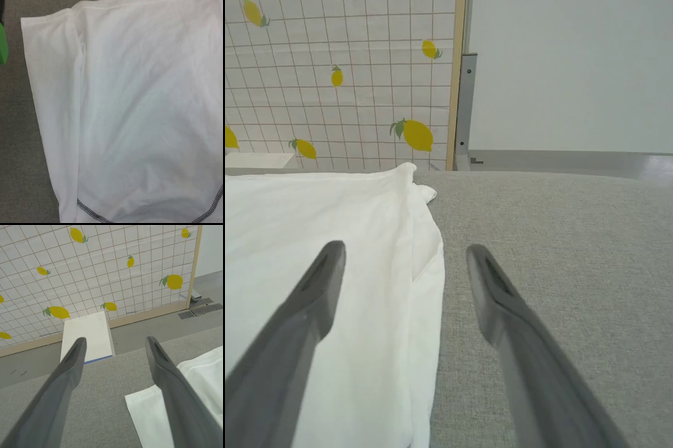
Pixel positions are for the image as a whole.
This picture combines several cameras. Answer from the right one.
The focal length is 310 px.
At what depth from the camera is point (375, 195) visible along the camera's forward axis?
0.31m

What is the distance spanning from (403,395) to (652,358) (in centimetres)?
15.4

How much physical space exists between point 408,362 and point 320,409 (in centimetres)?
5.3

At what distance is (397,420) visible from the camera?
0.15m

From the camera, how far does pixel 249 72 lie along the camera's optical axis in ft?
2.36

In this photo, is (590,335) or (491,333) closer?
(491,333)

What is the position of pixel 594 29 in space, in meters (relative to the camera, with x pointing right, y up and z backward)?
(0.376, 0.505, -0.853)

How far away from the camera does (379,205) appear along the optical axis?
0.968 ft

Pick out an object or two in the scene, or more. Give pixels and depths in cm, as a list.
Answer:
- white wall (617, 75): 93.0 cm

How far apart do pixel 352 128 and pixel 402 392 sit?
2.617ft

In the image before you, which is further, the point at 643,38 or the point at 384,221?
the point at 643,38

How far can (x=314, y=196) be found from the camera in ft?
1.00

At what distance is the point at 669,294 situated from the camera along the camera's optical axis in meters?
0.25

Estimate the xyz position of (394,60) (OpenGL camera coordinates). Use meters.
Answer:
(-0.131, 0.396, -0.728)

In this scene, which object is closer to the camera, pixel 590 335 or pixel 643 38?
pixel 590 335

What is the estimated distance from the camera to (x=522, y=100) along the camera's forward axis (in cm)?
96.6

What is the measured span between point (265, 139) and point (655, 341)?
0.98m

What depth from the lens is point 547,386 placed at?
0.07m
